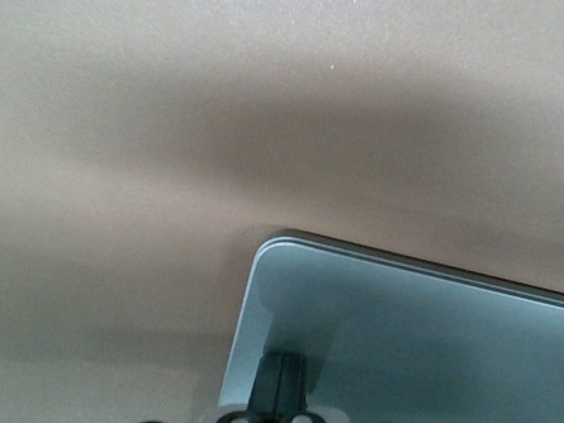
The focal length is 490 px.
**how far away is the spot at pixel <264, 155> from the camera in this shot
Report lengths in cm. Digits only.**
14.4

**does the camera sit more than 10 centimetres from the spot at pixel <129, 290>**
yes

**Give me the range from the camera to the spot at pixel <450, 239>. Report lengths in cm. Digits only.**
15.2

